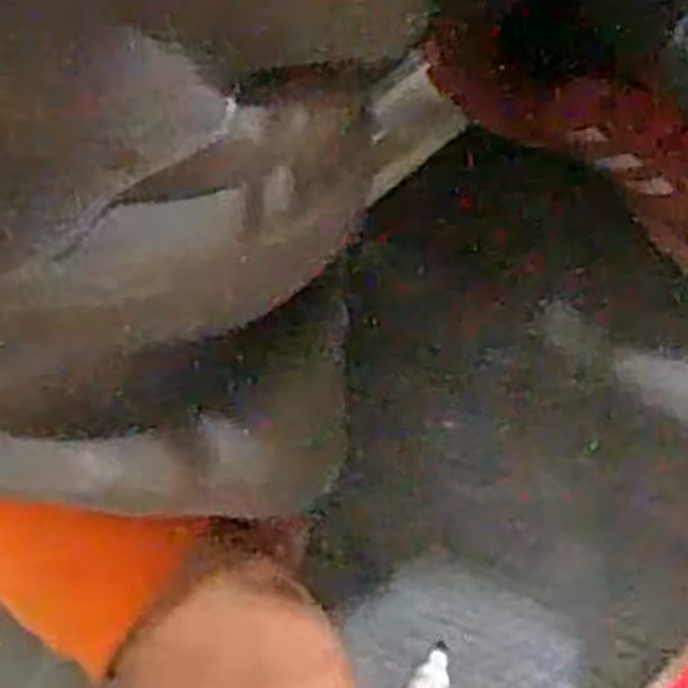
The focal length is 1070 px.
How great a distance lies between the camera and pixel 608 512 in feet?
1.573

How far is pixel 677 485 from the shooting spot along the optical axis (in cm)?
48.3

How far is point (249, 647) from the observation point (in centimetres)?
29.7

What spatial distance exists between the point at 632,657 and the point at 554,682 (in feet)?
0.114

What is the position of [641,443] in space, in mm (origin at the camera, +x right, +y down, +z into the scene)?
(139, 46, 492)

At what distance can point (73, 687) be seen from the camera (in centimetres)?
45.7

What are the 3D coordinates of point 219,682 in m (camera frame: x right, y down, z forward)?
(-0.031, 0.087, 0.294)

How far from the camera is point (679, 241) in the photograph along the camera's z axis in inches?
20.49

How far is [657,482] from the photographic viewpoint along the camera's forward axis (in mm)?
484

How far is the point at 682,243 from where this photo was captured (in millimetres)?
520

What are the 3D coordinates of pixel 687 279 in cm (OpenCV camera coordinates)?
(17.2, -3.2, 52.0)

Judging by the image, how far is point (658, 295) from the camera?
518mm

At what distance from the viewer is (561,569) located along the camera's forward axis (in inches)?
18.48
